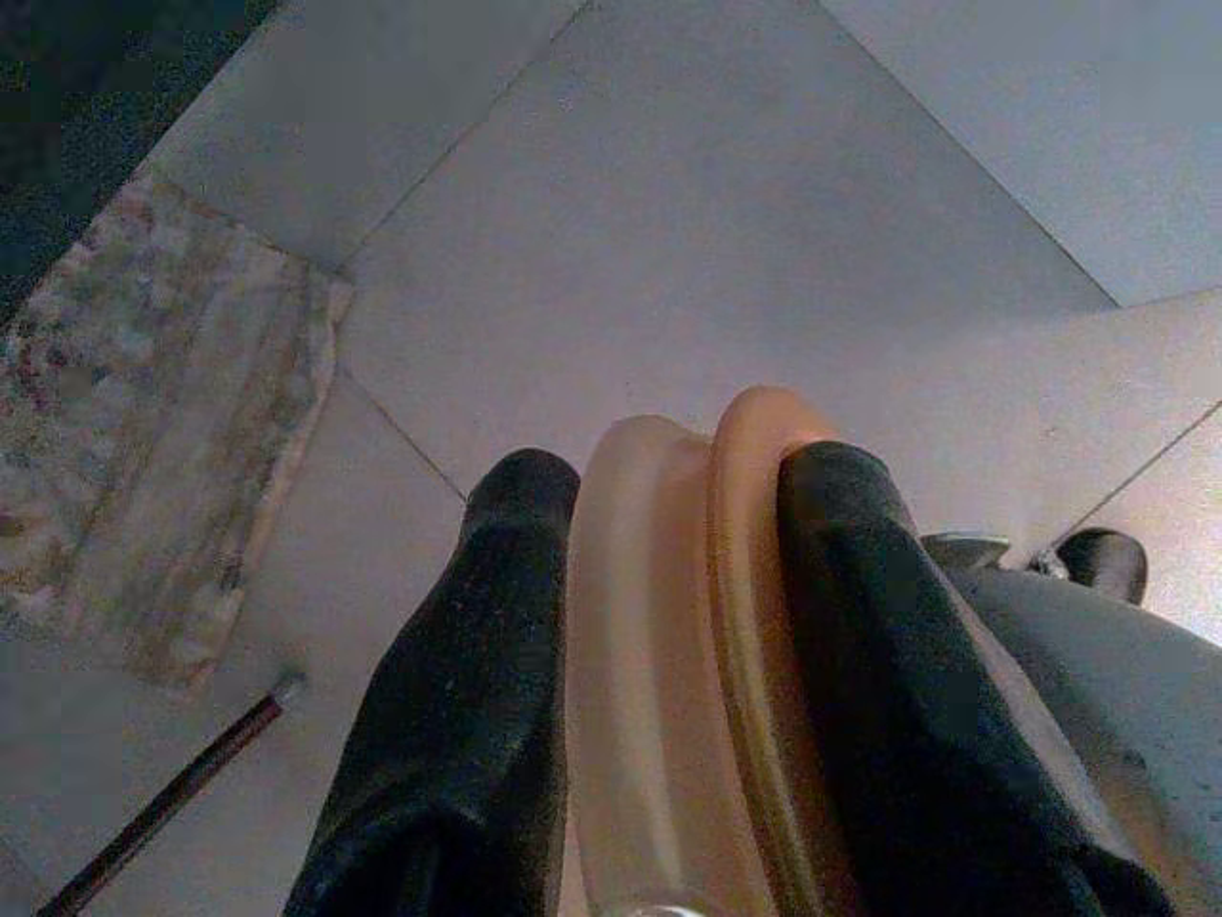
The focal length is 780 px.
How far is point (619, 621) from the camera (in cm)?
7.2
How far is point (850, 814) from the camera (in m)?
0.060
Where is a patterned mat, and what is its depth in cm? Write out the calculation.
Location: (132, 438)
Edge pixels: (54, 636), (224, 216)
Span in the image = sqrt((224 - 54)^2 + (636 - 216)^2) = 453 px
Actual span ≈ 42.6 cm
Distance from the camera = focal length * actual span / span in the image = 780 * 42.6 / 453 = 73.4 cm
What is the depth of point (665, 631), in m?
0.073
